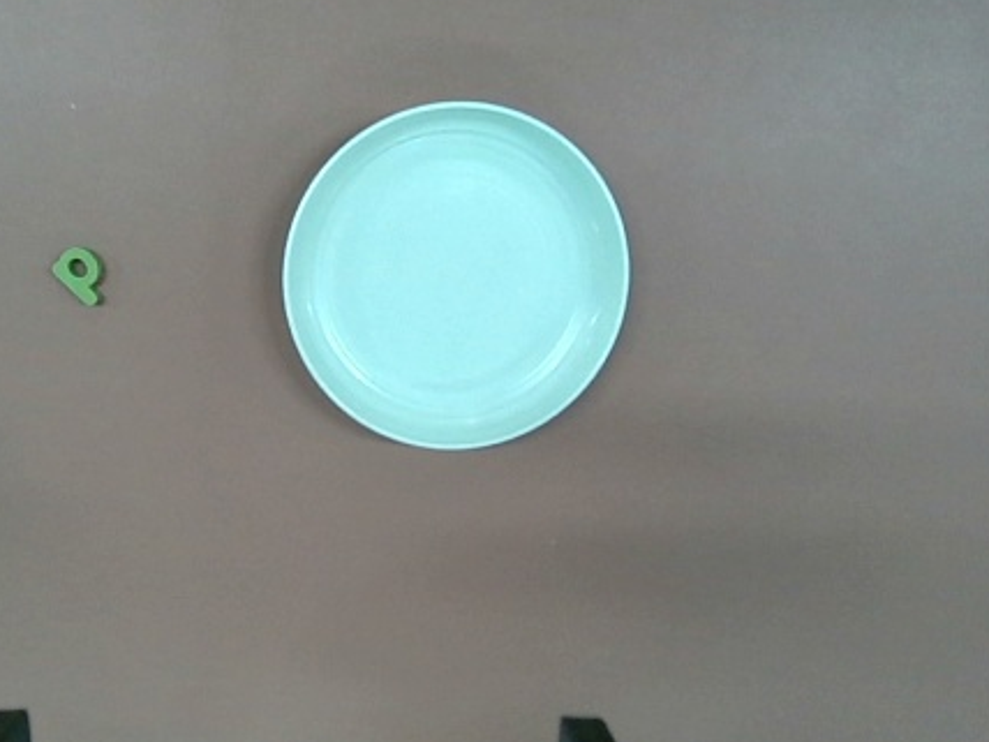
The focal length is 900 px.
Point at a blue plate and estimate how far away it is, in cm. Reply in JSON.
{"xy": [456, 255], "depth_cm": 52.8}
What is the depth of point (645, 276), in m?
0.537
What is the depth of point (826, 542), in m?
0.580
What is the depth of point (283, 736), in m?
0.613
